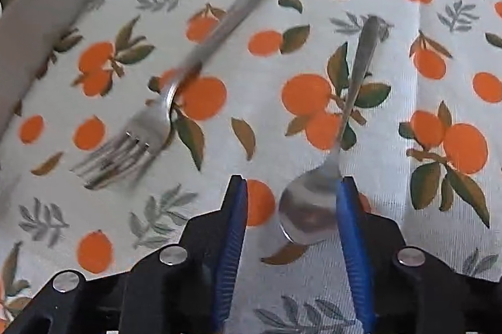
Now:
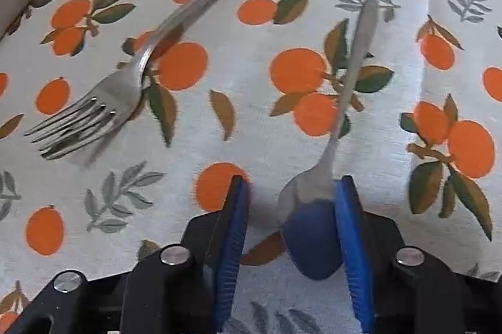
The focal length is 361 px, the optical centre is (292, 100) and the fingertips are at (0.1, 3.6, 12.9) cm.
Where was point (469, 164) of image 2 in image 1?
[464, 162]
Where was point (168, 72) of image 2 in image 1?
[192, 105]
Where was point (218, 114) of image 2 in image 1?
[240, 138]
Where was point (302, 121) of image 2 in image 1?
[313, 138]
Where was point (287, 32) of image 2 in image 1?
[294, 60]
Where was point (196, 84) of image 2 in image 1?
[218, 114]
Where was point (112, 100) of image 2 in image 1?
[145, 133]
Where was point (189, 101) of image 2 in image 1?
[214, 129]
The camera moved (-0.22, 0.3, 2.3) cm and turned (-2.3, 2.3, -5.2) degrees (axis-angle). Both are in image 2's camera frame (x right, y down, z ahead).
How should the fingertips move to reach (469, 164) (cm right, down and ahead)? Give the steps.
In image 1: (464, 162)
Lens distortion: significant, but it mostly cancels in the depth
Corrected for the turn = (464, 162) rotated by (2.3, -2.3, 5.2) degrees = (440, 161)
Parallax in x = 440 − 469 = -29 px
Pixels from centre = 440 − 292 = 148 px
Depth = (focal length × move right − pixels from centre × move ahead) / parallax = (361 × (-0.22) − 148 × 2.3) / (-29) = (-79.42 − 340.4) / (-29) = -419.82 / (-29) = 14.5 cm
Right of the camera ≈ 8.0 cm
Down from the camera ≈ 2.8 cm
Offset = (right, down, depth) − fingertips = (8.0, 2.8, 14.5) − (0.1, 3.6, 12.9) = (7.9, -0.8, 1.6) cm
Between the fingers? no
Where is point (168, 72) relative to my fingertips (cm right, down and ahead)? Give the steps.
In image 1: (192, 105)
Lens distortion: small
Corrected for the turn = (192, 105) rotated by (2.3, -2.3, 5.2) degrees = (177, 81)
Parallax in x = 177 − 168 = 9 px, too small to triangulate
Depth by eye ≈ 16.0 cm
Right of the camera ≈ -5.7 cm
Down from the camera ≈ -1.3 cm
Offset = (right, down, depth) − fingertips = (-5.7, -1.3, 16.0) − (0.1, 3.6, 12.9) = (-5.8, -4.9, 3.1) cm
Between the fingers? no
